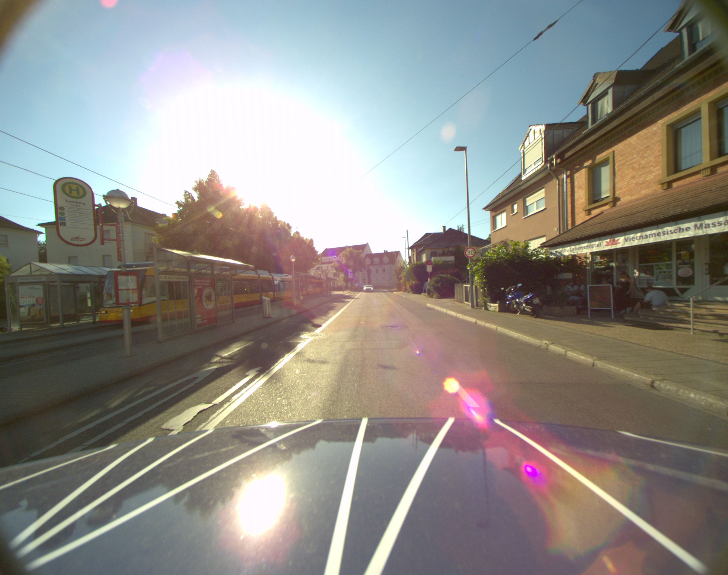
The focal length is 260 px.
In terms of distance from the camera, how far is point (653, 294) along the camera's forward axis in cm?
855

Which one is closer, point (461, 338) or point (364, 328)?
point (461, 338)

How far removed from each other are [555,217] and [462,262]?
28.0 metres

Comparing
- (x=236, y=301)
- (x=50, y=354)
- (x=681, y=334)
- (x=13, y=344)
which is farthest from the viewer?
(x=236, y=301)

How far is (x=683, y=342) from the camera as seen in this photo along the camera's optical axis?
587cm

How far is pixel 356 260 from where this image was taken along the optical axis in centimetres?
7100

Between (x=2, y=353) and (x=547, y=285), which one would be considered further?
(x=547, y=285)

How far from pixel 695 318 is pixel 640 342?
7.23 feet

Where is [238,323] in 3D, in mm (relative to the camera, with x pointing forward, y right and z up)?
(11830, -5857, -1526)

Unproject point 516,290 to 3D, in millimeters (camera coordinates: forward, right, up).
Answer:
(10469, 6199, -7)

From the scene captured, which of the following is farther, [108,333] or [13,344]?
[108,333]

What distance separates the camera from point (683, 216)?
22.5ft

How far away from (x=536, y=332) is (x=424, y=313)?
710 centimetres

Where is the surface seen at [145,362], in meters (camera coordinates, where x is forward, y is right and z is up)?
(5.77, -4.98, -1.61)

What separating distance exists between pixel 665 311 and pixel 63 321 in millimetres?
26802

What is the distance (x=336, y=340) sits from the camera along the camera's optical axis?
7.94 metres

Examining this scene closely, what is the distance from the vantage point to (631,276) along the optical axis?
9.85m

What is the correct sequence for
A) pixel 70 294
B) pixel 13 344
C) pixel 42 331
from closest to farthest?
pixel 13 344
pixel 42 331
pixel 70 294

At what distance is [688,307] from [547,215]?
8436mm

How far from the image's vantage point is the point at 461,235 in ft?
154

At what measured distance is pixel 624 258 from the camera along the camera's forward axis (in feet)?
33.8

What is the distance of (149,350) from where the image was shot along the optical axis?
7021 mm

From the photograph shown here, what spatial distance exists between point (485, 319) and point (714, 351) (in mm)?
5756
